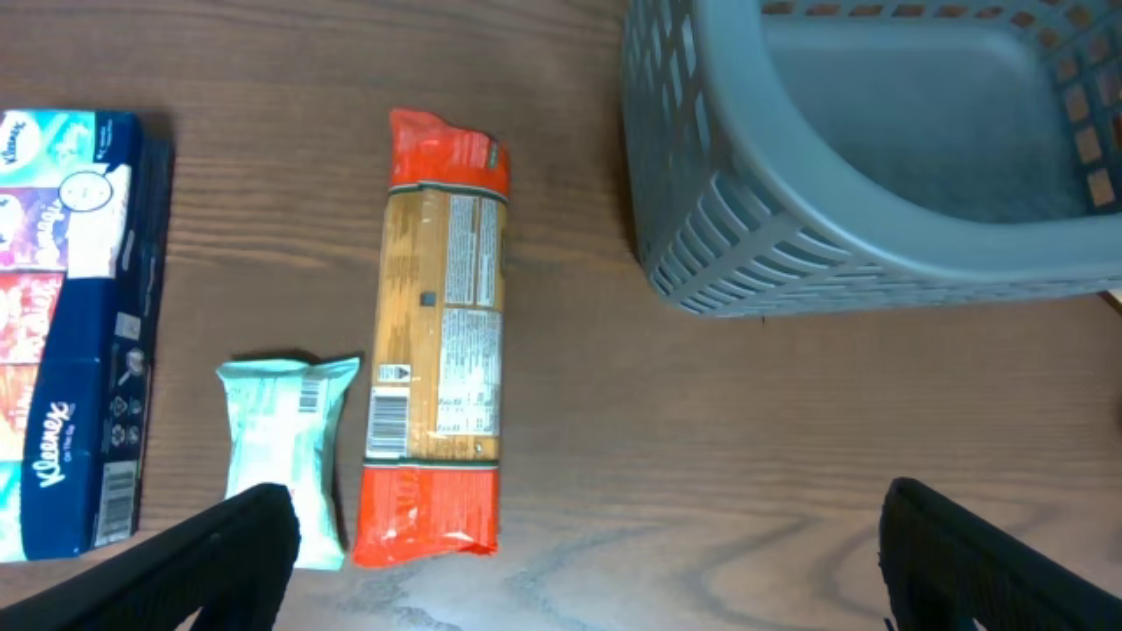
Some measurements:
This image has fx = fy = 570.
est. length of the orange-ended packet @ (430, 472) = 10.8 inches
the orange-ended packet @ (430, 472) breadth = 3.1 inches
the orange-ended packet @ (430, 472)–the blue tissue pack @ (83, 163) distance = 11.1 inches
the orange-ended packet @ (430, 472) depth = 13.7 inches
